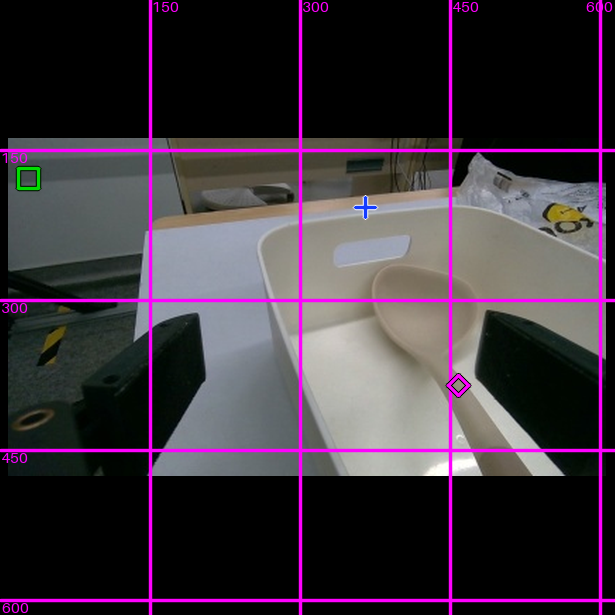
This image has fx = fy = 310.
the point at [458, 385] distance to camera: 16.3 cm.
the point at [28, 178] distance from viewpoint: 108.5 cm.
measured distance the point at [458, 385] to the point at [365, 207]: 37.8 cm.
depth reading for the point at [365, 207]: 48.4 cm.
